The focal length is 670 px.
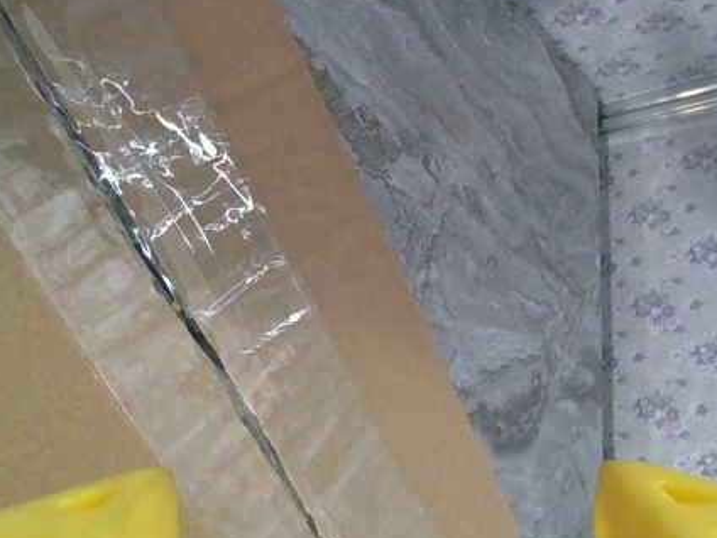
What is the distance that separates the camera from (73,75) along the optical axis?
11.6 centimetres

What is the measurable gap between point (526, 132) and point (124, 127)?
1.829ft

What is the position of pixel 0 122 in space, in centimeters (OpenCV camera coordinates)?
(-5.7, -2.4, 10.7)

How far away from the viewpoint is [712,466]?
68.2 cm

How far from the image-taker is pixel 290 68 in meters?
0.157

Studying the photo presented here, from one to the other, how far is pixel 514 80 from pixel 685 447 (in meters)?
0.430

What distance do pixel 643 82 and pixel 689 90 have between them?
0.053 m

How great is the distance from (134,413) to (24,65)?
6.2 cm

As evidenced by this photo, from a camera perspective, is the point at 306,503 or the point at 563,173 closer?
the point at 306,503

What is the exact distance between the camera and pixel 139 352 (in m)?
0.121

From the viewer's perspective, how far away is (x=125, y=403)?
0.387 feet

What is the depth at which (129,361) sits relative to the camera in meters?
0.119

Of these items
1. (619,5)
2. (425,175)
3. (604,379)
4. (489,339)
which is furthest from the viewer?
(604,379)

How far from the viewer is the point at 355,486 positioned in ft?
0.519

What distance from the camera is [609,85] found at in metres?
0.796

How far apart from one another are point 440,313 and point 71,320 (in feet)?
1.280

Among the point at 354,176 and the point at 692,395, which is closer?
the point at 354,176

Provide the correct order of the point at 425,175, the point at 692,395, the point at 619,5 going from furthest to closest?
the point at 692,395 > the point at 619,5 > the point at 425,175

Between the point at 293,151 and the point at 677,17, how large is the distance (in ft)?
2.158

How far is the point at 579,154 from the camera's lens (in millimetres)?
723

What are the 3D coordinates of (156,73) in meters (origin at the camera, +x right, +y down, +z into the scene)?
(-0.040, -0.038, 0.129)

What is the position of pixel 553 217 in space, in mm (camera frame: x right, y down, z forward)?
(194, -51, 653)

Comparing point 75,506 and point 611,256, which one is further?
point 611,256
